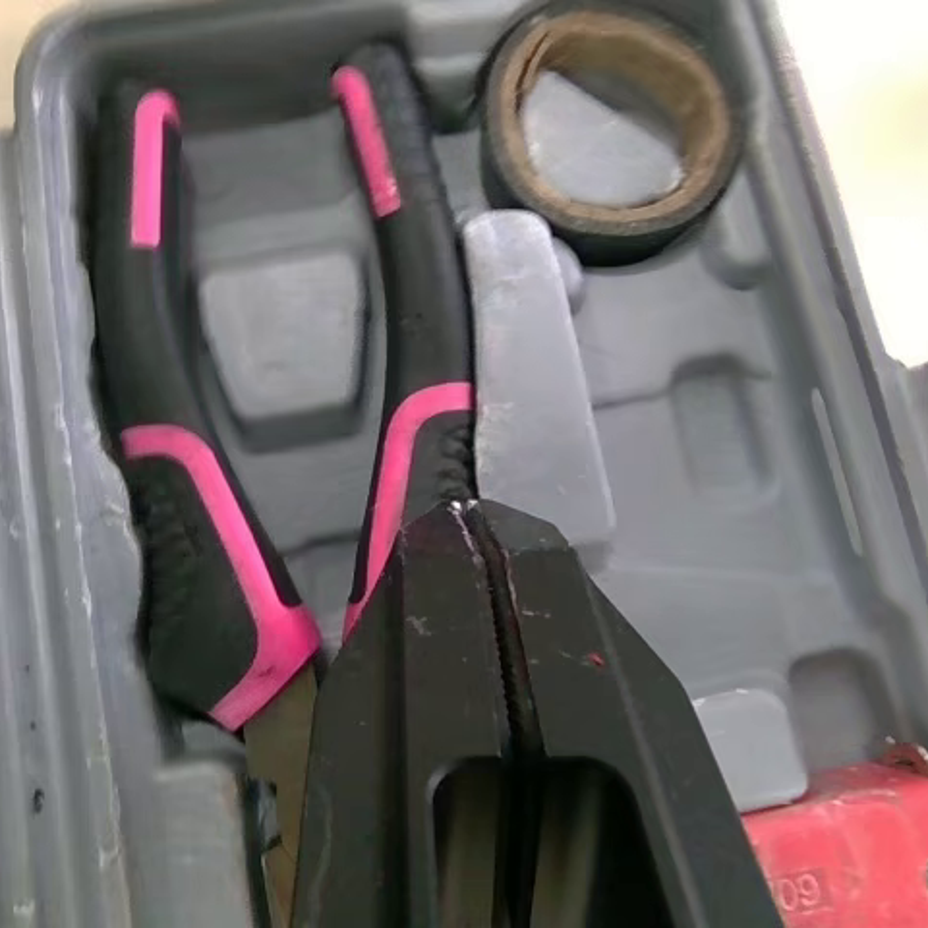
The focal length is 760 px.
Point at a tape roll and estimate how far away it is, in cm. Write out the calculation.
Pixel: (615, 124)
Endpoints: (494, 60), (714, 199)
Size in pixels = √((714 − 494)² + (199 − 60)²) = 260 px
Physical size ≈ 4.1 cm
Depth = focal length × physical size ÷ size in pixels = 760 × 4.1 ÷ 260 = 12.0 cm
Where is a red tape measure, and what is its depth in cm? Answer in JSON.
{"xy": [865, 863], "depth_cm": 9.8}
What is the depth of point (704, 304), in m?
0.119
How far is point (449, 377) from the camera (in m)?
0.110
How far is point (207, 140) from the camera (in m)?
0.125
